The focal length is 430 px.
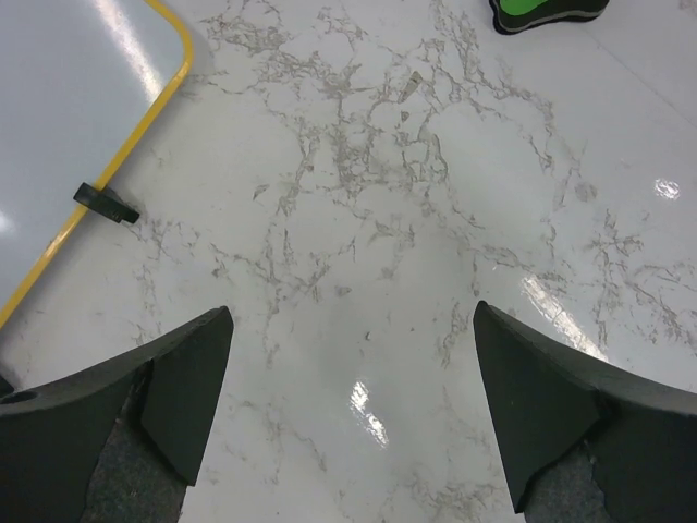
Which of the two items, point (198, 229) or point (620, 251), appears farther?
point (198, 229)

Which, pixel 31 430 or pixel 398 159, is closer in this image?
pixel 31 430

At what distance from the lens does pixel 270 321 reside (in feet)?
0.919

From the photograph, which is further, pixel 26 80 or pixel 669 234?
pixel 26 80

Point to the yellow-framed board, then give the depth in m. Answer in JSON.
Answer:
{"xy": [65, 131], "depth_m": 0.290}

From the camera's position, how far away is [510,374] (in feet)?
0.370

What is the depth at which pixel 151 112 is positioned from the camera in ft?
0.949

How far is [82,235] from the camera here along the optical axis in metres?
0.310

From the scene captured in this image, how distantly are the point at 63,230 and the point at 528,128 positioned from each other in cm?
31.9

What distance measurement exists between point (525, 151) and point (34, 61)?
0.339m

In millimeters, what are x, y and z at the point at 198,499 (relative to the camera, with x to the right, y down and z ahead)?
(-98, 149, 266)

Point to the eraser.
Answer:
(545, 11)

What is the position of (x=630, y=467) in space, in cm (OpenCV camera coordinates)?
(4.3, 3.2, 6.5)

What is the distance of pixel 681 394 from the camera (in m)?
0.072

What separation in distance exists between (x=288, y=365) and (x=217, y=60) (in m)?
0.233

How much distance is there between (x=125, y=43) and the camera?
28.4cm

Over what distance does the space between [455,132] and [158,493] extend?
261 mm

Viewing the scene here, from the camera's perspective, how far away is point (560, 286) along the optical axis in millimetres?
260

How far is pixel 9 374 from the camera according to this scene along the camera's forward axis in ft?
0.978
